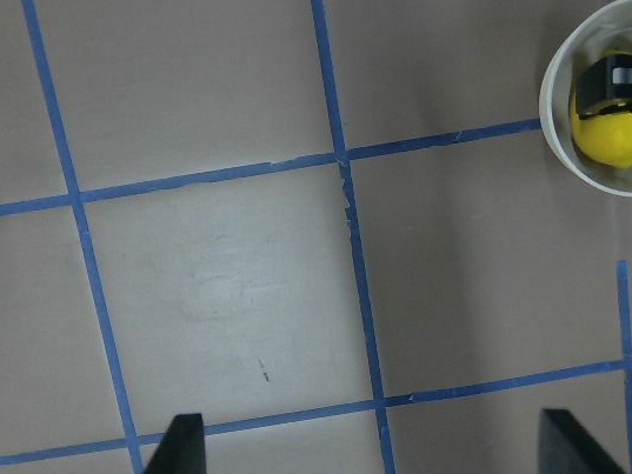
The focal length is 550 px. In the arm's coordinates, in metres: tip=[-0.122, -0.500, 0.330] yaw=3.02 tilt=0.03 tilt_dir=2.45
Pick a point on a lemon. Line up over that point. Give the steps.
Lemon: at (617, 141)
Where the gripper would land: (333, 242)
Offset right in the picture: about 0.225 m
Offset up in the picture: about 0.084 m
Picture right, in the arm's axes = (cos(yaw), sin(yaw)) = (cos(3.02), sin(3.02)) = (-0.993, 0.121)
Picture up, in the arm's axes = (-sin(yaw), cos(yaw)) = (-0.121, -0.993)
Move = offset right * picture right + offset up * picture up = 0.225 * (-0.993, 0.121) + 0.084 * (-0.121, -0.993) = (-0.234, -0.056) m
Target = tip + move = (-0.122, -0.500) + (-0.234, -0.056) = (-0.356, -0.556) m
Length of the move = sqrt((-0.234)^2 + (-0.056)^2) = 0.241 m
Already lined up (within 0.02 m)? 0.241 >= 0.02, so no
